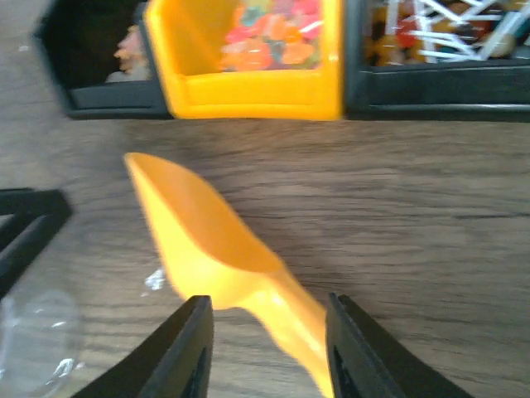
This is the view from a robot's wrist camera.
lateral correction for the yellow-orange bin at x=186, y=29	left
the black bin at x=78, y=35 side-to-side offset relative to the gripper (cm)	left 16.4
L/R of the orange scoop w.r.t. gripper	left
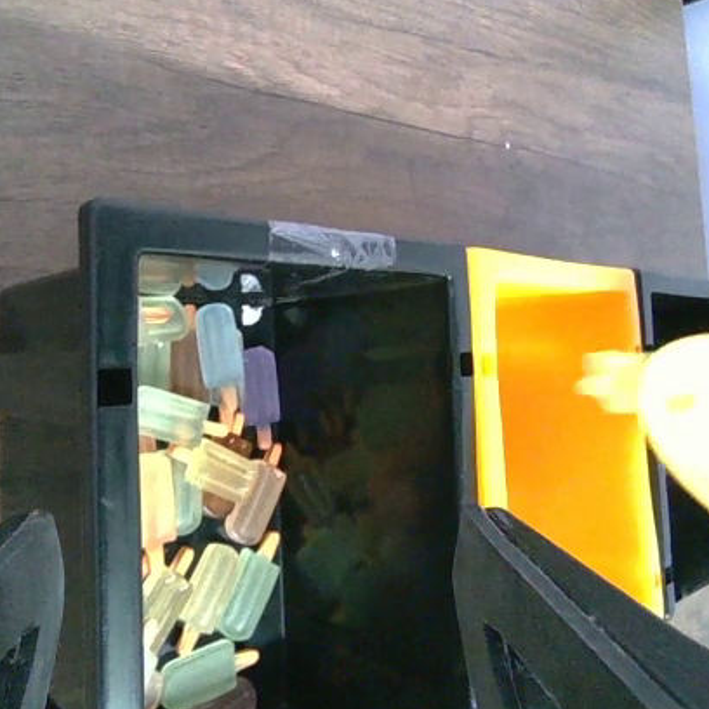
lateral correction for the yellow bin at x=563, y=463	right
